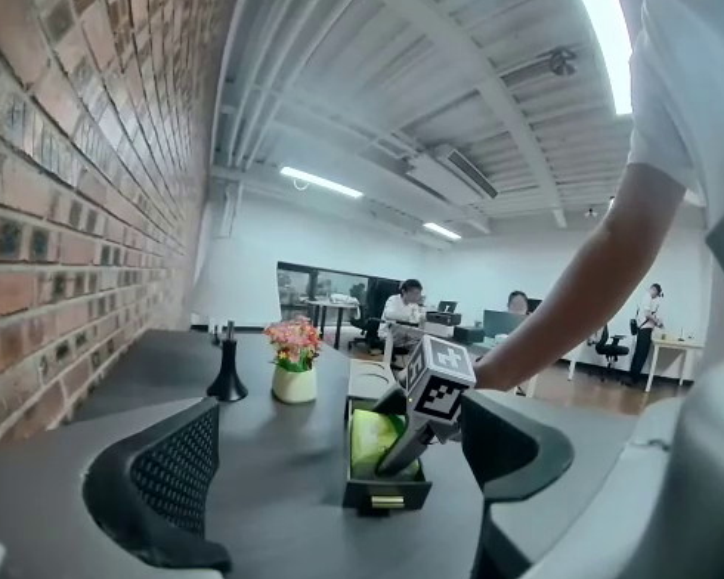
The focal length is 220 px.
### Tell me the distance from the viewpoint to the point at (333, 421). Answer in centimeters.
Around 44.1 centimeters.

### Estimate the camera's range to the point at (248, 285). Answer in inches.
Its depth is about 16.0 inches.

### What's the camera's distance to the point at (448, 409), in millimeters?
Its depth is about 246 millimeters.

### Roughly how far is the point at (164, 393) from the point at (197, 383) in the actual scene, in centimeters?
My estimate is 9.5 centimeters.

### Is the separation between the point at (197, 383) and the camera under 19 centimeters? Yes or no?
No.

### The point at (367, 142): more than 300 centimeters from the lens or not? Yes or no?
No.

